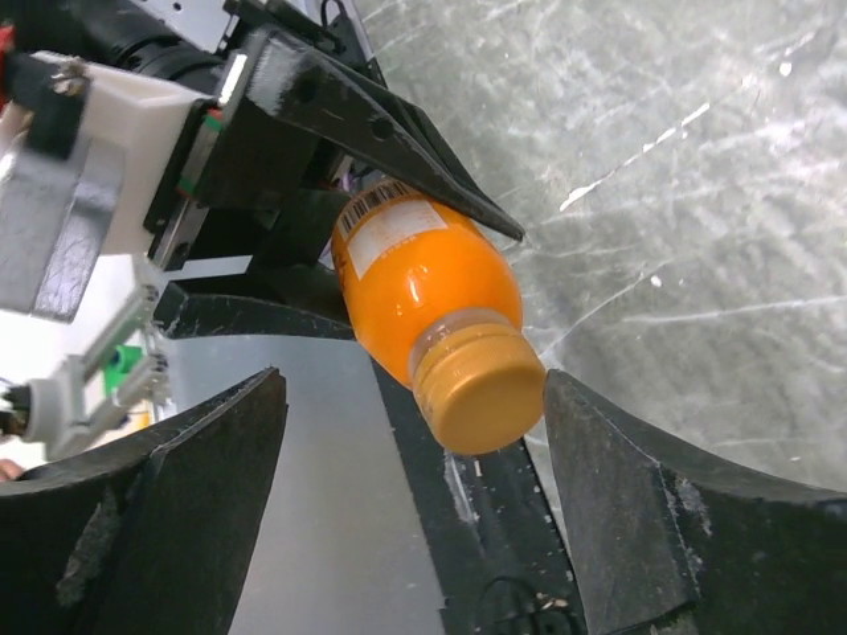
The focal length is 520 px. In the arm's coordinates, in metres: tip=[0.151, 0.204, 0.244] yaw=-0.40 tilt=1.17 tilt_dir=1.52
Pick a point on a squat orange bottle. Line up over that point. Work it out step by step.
Squat orange bottle: at (430, 291)
Spot straight below the gripper: (426, 379)
Offset right in the picture ≈ -0.005 m
Offset up in the picture ≈ 0.028 m
Picture right, in the arm's axes = (cos(yaw), sin(yaw)) = (cos(-0.40), sin(-0.40)) = (0.921, -0.389)
Picture up, in the arm's axes = (-sin(yaw), cos(yaw)) = (0.389, 0.921)
Move = offset right × picture right + offset up × picture up = -0.005 × (0.921, -0.389) + 0.028 × (0.389, 0.921) = (0.006, 0.028) m
Target = tip + move = (0.151, 0.204) + (0.006, 0.028) = (0.157, 0.232) m
Distance to move = √(0.006² + 0.028²) = 0.029 m
Lined up already (within 0.02 m)? 0.029 ≥ 0.02, so no
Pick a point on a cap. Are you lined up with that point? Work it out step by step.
Cap: at (478, 384)
Spot straight below the gripper: (426, 379)
Offset right in the picture ≈ 0.017 m
Offset up in the picture ≈ -0.002 m
Picture right, in the arm's axes = (cos(yaw), sin(yaw)) = (cos(-0.40), sin(-0.40)) = (0.921, -0.389)
Picture up, in the arm's axes = (-sin(yaw), cos(yaw)) = (0.389, 0.921)
Move = offset right × picture right + offset up × picture up = 0.017 × (0.921, -0.389) + (-0.002) × (0.389, 0.921) = (0.015, -0.008) m
Target = tip + move = (0.151, 0.204) + (0.015, -0.008) = (0.166, 0.196) m
Distance to move = √(0.015² + (-0.008)²) = 0.017 m
Lined up (within 0.02 m)? 0.017 < 0.02, so yes
